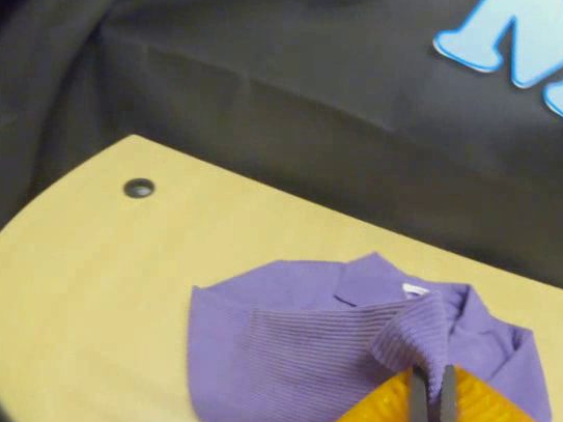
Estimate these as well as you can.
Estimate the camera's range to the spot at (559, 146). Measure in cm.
It's about 45.6 centimetres away.
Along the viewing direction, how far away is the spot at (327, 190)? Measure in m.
The spot at (327, 190) sits about 0.675 metres away.
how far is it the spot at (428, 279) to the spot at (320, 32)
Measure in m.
My estimate is 0.558 metres.
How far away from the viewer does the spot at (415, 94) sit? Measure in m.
0.529 metres, roughly.
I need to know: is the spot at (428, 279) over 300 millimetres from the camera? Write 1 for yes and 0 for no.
1
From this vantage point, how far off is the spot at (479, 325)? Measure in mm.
Close to 435 millimetres.
